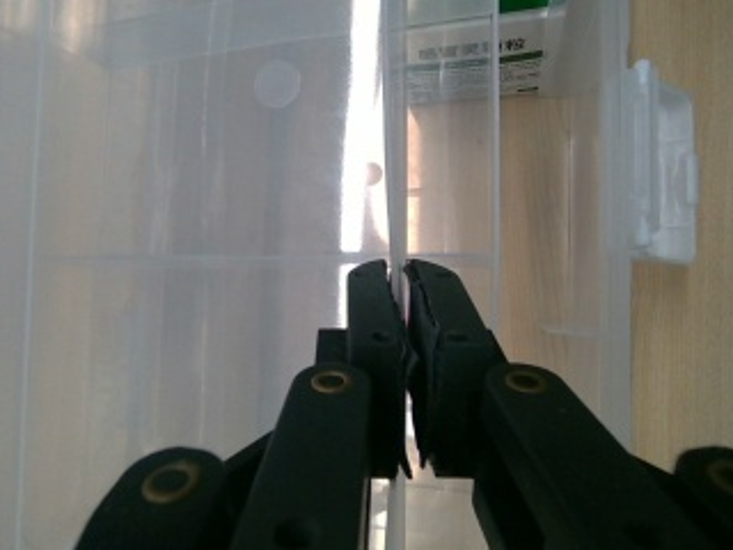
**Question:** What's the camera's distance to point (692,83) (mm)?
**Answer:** 251 mm

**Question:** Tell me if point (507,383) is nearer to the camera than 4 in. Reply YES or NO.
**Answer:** YES

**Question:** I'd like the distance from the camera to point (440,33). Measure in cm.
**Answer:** 21.2 cm

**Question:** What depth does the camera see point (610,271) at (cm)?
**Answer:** 17.2 cm

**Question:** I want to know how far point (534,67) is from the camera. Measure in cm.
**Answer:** 24.0 cm

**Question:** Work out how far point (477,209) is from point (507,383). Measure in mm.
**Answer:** 213 mm

